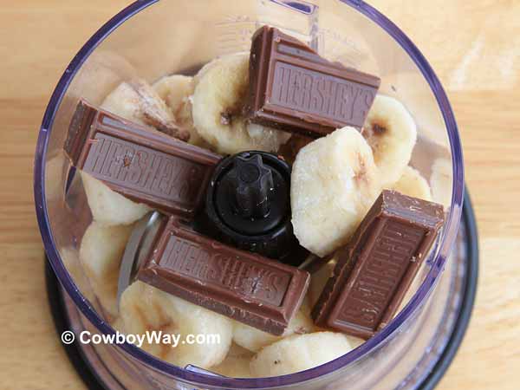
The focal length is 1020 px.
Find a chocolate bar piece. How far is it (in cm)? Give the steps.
Pixel: (224, 277)
Opposite edges: (149, 251), (298, 305)
Span in pixels = sqrt((298 - 149)^2 + (305 - 251)^2) = 158 px
Actual span: about 3.7 cm
Distance from the camera = focal length * actual span / span in pixels = 1020 * 3.7 / 158 = 23.9 cm
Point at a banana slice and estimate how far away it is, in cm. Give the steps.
Pixel: (332, 189)
Opposite edges: (315, 253), (351, 128)
Span in pixels = sqrt((351 - 315)^2 + (253 - 128)^2) = 130 px
Actual span: about 3.0 cm
Distance from the camera = focal length * actual span / span in pixels = 1020 * 3.0 / 130 = 23.5 cm
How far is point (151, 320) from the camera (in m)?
0.250
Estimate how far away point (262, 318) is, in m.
0.233
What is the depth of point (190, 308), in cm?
24.3
